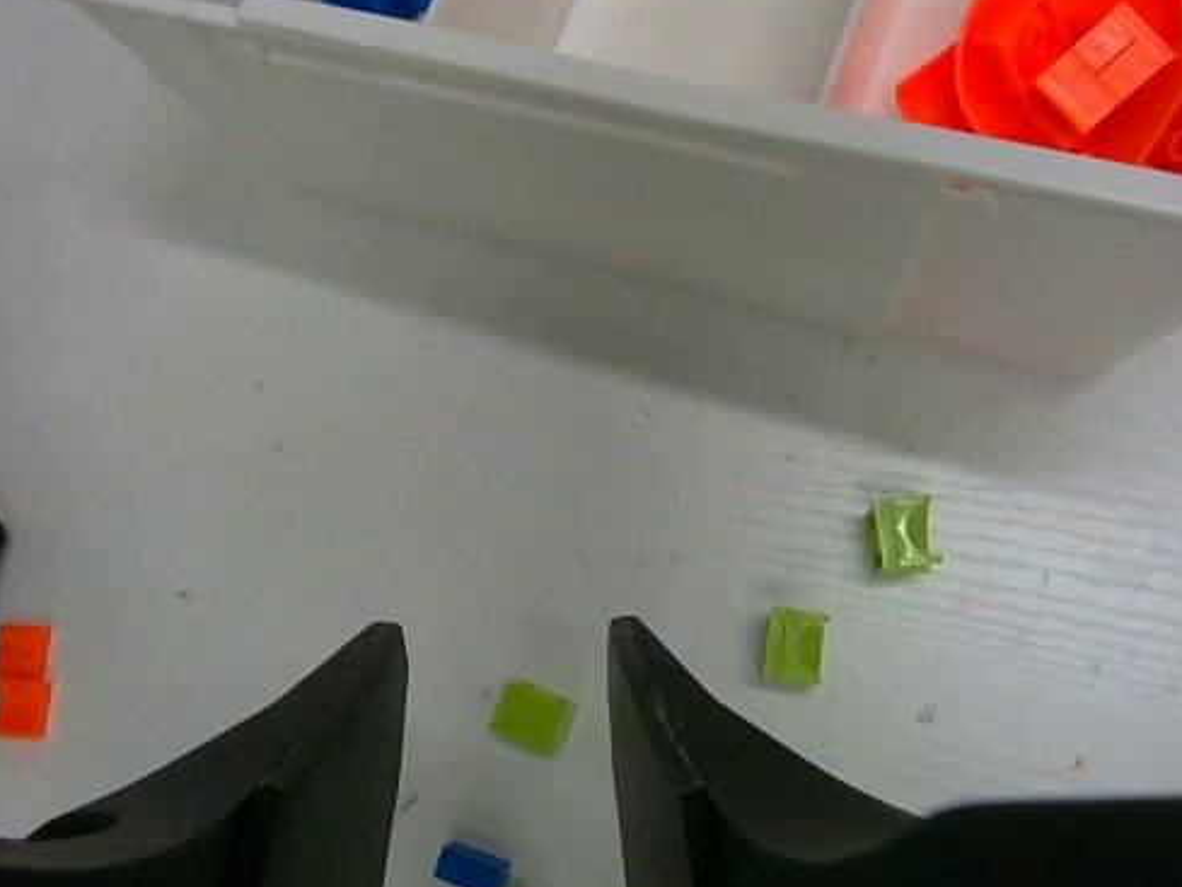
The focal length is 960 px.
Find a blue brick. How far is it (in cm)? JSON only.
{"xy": [470, 868], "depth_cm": 22.8}
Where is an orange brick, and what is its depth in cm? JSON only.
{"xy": [20, 668], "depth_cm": 27.2}
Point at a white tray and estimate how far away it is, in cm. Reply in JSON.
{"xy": [728, 160], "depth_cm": 17.0}
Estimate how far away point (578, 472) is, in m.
0.250
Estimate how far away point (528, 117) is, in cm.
18.1
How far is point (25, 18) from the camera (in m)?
0.327
